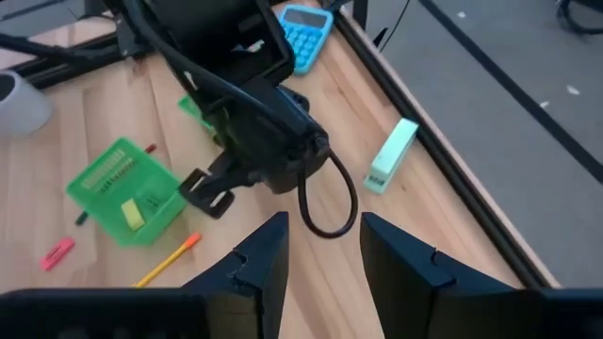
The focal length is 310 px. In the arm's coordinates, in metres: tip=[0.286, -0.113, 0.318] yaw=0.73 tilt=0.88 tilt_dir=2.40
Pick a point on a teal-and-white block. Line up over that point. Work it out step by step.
Teal-and-white block: at (391, 155)
Where the gripper would land: (333, 311)
Offset right in the image ~ 0.091 m
Offset up in the image ~ 0.195 m
Image right, in the arm's axes = (cos(yaw), sin(yaw)) = (cos(0.73), sin(0.73)) = (0.745, 0.667)
Image up, in the arm's axes = (-sin(yaw), cos(yaw)) = (-0.667, 0.745)
Move = offset right * image right + offset up * image up = 0.091 * (0.745, 0.667) + 0.195 * (-0.667, 0.745) = (-0.062, 0.206) m
New position = tip + move = (0.286, -0.113) + (-0.062, 0.206) = (0.224, 0.093) m
Length of the move = sqrt((-0.062)**2 + 0.206**2) = 0.215 m
Lined up to begin with (within 0.02 m)? 0.215 >= 0.02, so no
